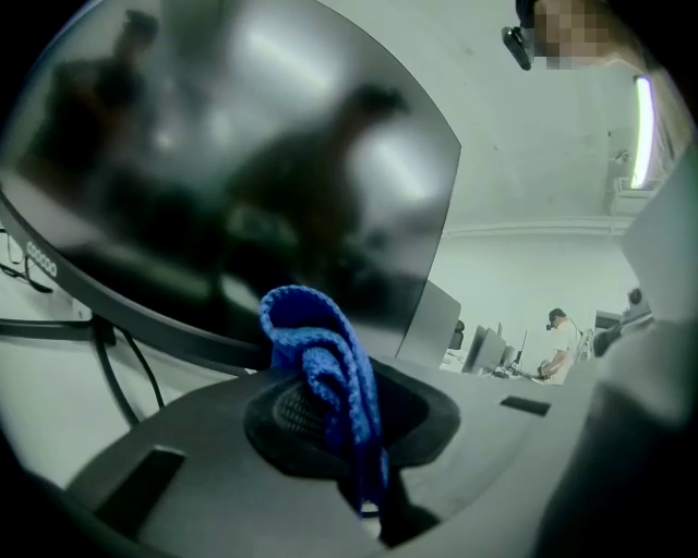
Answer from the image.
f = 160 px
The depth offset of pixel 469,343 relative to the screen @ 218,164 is 2217 mm.
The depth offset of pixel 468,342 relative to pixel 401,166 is 2169 mm.
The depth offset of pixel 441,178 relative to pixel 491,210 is -2318 mm.
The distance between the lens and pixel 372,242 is 133 mm.
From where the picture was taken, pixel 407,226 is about 152 mm away.
